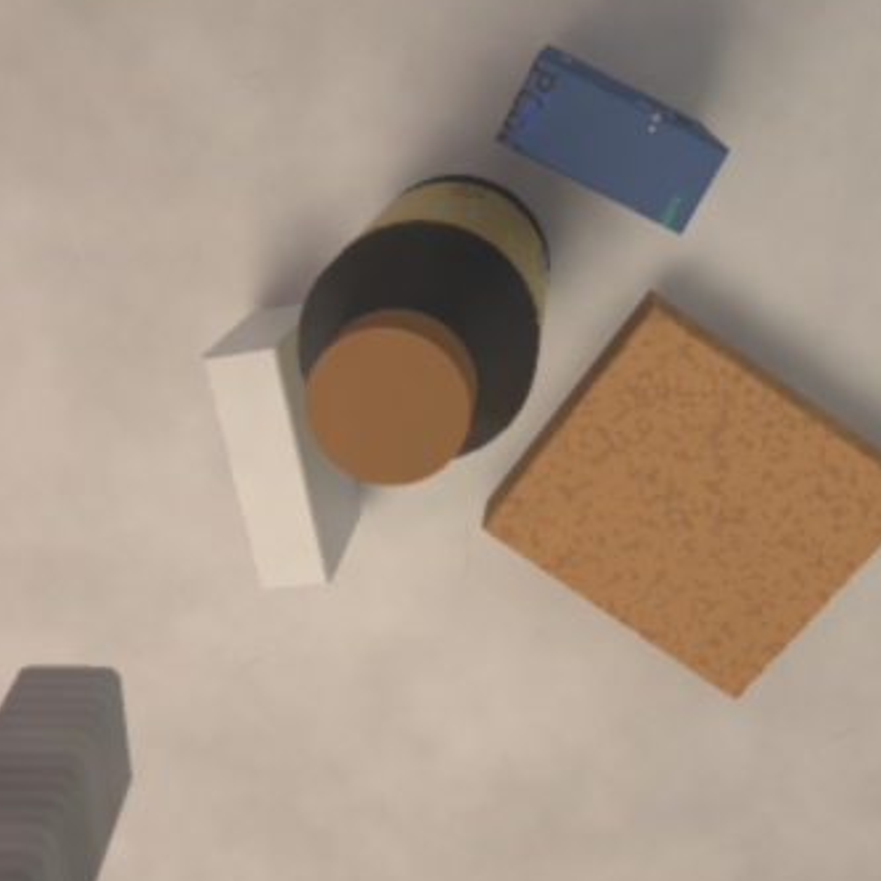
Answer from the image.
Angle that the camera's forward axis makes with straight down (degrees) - 23 degrees
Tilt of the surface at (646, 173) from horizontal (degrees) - 0 degrees
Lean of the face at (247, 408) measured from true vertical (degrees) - 90 degrees
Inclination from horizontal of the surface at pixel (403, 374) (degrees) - 0 degrees
